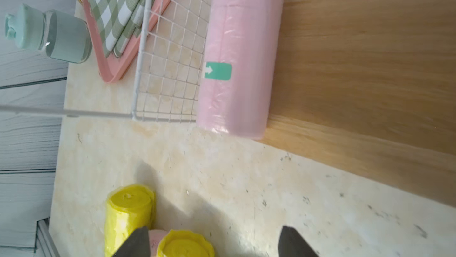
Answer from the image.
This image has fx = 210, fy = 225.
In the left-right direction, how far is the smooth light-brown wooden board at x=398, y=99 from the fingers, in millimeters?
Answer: 99 right
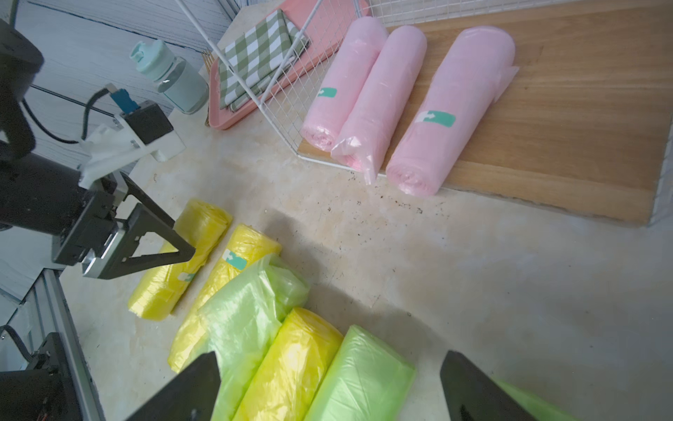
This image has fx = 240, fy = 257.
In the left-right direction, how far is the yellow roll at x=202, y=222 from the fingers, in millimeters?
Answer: 154 left
